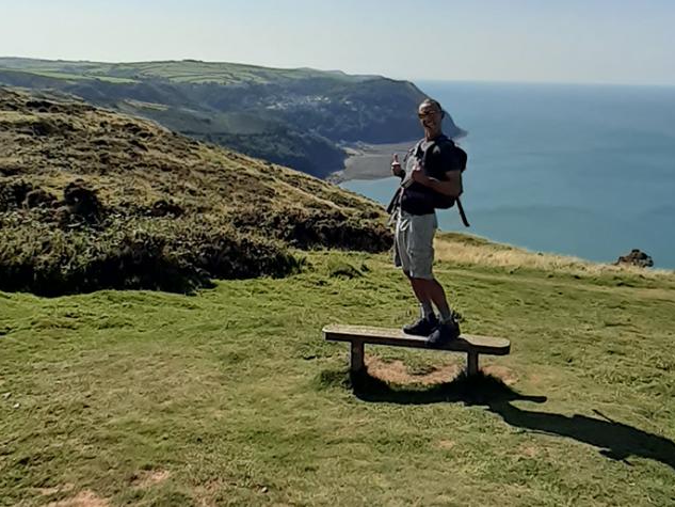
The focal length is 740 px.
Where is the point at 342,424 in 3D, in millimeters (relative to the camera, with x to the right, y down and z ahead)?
(50, 1348, 5887)

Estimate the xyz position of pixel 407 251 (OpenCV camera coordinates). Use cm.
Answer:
(61, -2, 639)

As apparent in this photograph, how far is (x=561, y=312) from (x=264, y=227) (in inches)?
417

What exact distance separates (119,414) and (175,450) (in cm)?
98

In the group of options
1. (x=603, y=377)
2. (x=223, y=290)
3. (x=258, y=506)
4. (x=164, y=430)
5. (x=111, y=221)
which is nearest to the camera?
(x=258, y=506)

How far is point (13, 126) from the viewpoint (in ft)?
137

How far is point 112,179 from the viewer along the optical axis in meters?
28.2

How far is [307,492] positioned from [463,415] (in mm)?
1753

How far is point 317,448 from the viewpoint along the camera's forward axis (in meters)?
5.44

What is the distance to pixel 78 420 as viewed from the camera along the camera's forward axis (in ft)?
20.1

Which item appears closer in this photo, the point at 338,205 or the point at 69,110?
the point at 338,205

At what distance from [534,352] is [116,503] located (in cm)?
529

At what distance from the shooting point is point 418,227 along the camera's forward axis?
6259 millimetres

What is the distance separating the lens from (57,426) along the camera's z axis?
5.98 meters

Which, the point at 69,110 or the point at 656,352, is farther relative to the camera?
the point at 69,110

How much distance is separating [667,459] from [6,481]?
456 centimetres

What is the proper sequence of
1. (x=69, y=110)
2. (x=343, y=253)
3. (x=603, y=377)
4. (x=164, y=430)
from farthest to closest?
(x=69, y=110) → (x=343, y=253) → (x=603, y=377) → (x=164, y=430)

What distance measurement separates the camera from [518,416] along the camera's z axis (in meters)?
6.01

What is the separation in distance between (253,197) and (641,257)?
16.9m

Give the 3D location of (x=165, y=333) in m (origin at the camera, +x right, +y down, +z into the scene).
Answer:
(-1.98, 0.94, 8.93)

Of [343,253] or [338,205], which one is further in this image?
[338,205]

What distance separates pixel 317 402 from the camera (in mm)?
6413

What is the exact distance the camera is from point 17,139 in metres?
37.7
